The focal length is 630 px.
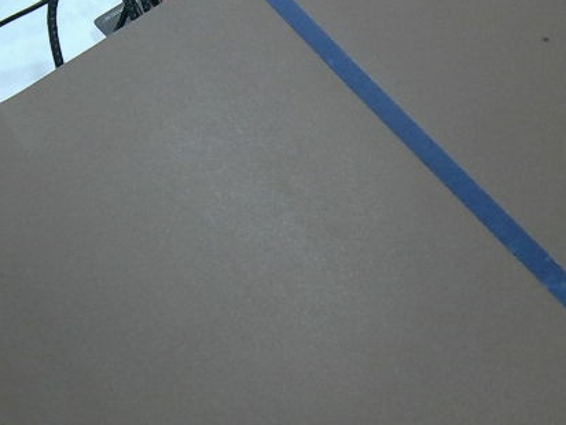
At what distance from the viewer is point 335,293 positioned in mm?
244

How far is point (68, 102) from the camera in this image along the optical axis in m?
0.302

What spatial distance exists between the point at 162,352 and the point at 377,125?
5.16 inches

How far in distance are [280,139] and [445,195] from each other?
7.4cm

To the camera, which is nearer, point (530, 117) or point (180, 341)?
point (180, 341)

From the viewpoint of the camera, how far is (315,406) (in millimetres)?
225

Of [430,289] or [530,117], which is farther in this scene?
[530,117]

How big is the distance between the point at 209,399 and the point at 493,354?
0.104m

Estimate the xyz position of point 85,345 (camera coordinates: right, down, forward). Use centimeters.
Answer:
(-7.7, 5.2, 24.4)

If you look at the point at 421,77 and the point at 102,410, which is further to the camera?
the point at 421,77

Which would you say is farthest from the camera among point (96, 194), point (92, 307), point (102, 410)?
point (96, 194)

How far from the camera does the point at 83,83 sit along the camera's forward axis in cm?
30.7

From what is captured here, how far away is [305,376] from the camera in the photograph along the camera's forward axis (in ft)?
0.755

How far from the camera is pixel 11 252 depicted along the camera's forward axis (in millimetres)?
268

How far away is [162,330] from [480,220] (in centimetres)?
13.1

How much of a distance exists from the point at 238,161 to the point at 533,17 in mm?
148

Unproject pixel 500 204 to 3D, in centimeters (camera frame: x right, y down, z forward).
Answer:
(8.6, -0.3, 25.4)

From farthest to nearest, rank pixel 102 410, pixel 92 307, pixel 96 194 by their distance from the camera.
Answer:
pixel 96 194 → pixel 92 307 → pixel 102 410

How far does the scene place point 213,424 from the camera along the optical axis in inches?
8.85

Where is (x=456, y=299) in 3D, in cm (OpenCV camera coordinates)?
(6.5, 3.2, 23.8)

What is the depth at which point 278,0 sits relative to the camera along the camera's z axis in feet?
1.038

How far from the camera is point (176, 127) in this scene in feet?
0.947

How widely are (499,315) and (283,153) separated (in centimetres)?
11.0
